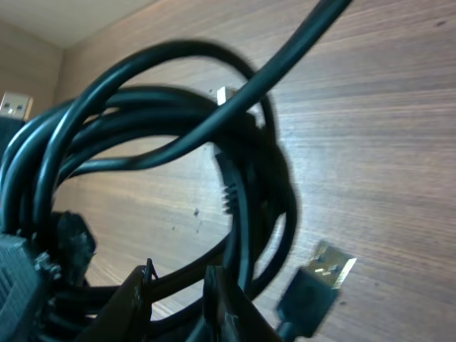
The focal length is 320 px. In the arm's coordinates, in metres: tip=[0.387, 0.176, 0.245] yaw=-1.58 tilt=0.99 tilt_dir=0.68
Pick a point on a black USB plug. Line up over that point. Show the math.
Black USB plug: pixel (306, 302)
Going straight down, the gripper lands at: (391, 263)
Offset right in the image ~ 0.019 m, after correcting for the viewing angle (in raw pixels, the point is left of the landing spot)
Offset up in the image ~ -0.009 m
Image right, in the arm's axes = (cos(yaw), sin(yaw)) = (cos(-1.58), sin(-1.58)) = (-0.009, -1.000)
Image up, in the arm's axes = (-sin(yaw), cos(yaw)) = (1.000, -0.009)
Move = offset right * image right + offset up * image up = 0.019 * (-0.009, -1.000) + (-0.009) * (1.000, -0.009) = (-0.009, -0.019) m
Goal = tip + move = (0.387, 0.176) + (-0.009, -0.019) = (0.378, 0.157) m
Distance to move = sqrt((-0.009)**2 + (-0.019)**2) = 0.021 m
Lined up before the move (within 0.02 m)? 0.021 >= 0.02, so no
